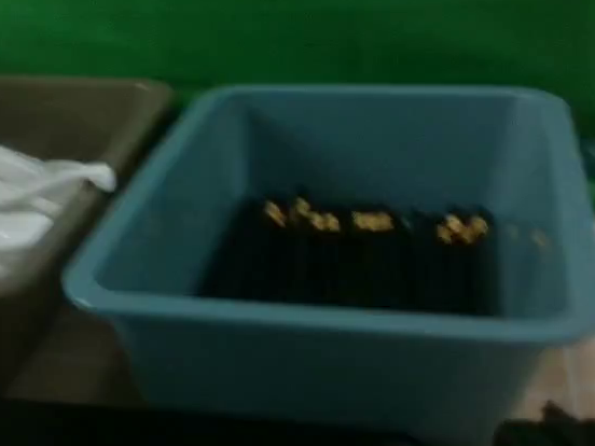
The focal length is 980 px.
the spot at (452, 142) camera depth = 65.5 cm
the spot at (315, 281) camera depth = 58.7 cm
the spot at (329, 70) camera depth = 68.1 cm
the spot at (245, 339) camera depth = 42.1 cm
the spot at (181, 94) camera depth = 70.3 cm
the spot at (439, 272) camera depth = 59.8 cm
